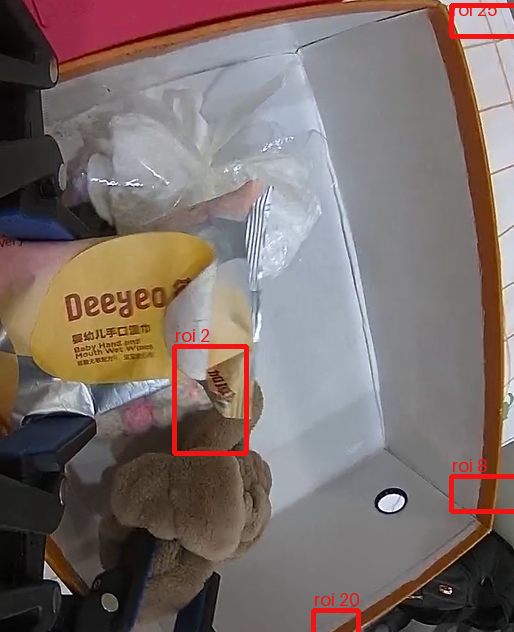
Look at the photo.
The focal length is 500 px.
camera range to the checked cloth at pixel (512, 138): 34.0 cm
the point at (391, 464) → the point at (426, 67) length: 27.1 cm
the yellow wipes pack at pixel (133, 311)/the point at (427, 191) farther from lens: the point at (427, 191)
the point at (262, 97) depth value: 24.6 cm
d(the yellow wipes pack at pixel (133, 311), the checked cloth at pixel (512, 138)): 34.7 cm
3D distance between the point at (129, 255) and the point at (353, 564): 25.1 cm
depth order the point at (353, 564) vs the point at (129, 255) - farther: the point at (353, 564)
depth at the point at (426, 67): 17.5 cm
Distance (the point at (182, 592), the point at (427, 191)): 20.2 cm
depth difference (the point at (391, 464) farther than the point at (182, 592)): 17.2 cm
